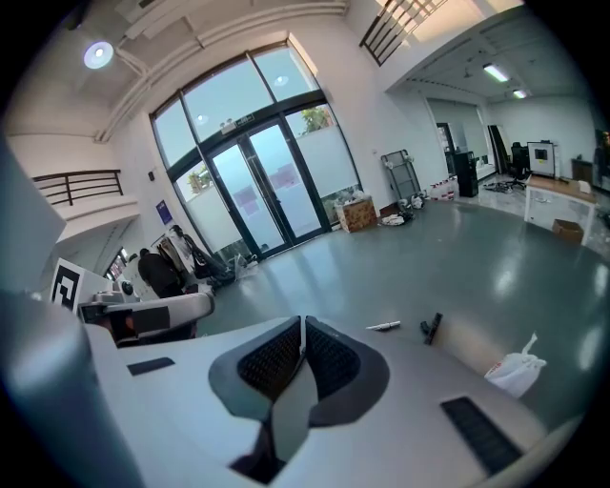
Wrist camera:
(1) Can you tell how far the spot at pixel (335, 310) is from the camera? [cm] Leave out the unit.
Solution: 117
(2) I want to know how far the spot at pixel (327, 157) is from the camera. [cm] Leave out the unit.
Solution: 243
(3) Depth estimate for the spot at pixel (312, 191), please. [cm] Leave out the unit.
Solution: 258
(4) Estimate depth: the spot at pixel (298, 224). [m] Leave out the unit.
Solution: 2.81
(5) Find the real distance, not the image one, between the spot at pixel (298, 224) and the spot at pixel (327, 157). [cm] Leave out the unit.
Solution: 139
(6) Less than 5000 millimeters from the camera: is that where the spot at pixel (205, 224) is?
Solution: yes
